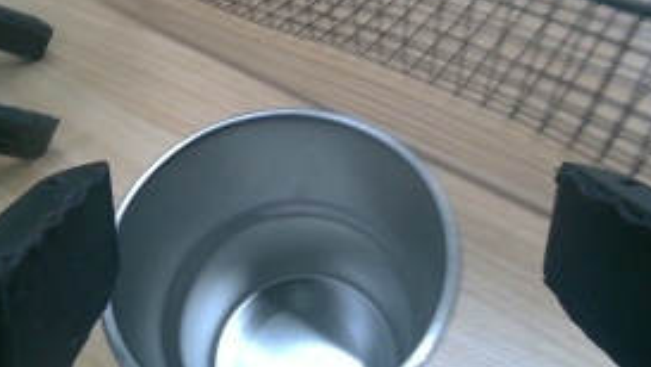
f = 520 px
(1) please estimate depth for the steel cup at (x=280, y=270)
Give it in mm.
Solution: 181mm
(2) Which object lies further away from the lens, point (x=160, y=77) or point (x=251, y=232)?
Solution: point (x=160, y=77)
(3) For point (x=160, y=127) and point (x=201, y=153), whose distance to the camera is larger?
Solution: point (x=160, y=127)
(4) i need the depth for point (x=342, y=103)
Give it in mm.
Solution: 252mm
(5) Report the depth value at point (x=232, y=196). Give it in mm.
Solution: 158mm
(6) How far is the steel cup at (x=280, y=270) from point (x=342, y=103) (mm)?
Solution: 101mm
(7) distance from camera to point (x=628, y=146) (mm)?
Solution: 227mm
